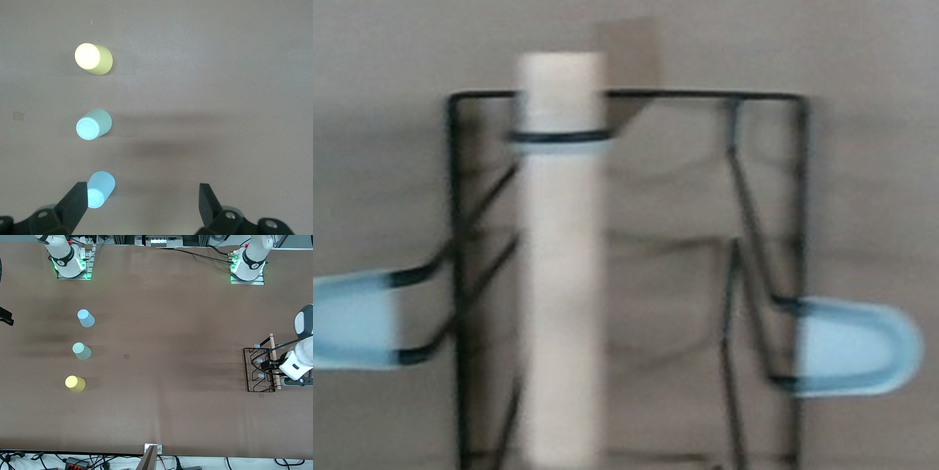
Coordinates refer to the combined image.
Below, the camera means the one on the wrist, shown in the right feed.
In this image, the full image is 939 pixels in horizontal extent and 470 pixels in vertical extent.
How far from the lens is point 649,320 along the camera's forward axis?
334 millimetres

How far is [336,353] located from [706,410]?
7.18 inches

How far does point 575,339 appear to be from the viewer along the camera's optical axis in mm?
174

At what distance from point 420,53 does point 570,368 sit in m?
0.183

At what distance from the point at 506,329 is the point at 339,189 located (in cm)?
8.1

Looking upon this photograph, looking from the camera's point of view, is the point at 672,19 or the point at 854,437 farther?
the point at 854,437

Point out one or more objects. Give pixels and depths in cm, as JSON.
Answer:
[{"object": "rod", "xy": [566, 368], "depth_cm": 17.5}]

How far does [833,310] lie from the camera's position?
18.1 centimetres

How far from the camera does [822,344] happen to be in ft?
0.597

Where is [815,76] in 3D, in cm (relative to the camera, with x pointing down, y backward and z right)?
(-5.8, -31.1, 6.9)

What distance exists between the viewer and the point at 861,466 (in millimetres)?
339

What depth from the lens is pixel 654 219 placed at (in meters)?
0.326

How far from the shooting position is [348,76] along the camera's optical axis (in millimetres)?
325

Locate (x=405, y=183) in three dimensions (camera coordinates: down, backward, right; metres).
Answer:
(-0.020, -0.331, -0.081)

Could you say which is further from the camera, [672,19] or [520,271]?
[520,271]

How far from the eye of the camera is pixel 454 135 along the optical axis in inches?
12.83

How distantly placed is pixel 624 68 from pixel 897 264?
124 mm
